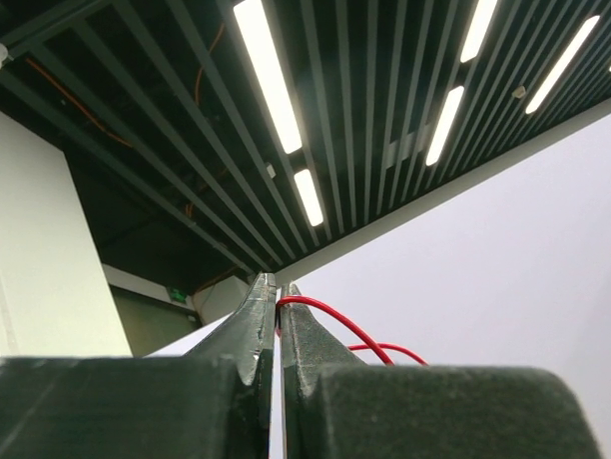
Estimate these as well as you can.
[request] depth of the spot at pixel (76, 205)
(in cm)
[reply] 155.4
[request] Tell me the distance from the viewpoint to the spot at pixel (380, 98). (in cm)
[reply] 257.2
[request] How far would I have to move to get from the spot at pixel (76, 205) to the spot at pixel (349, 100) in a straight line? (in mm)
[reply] 1507
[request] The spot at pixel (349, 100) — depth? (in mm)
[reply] 2388
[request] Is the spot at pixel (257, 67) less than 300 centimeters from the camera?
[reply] Yes
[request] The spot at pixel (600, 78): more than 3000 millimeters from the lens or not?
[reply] Yes
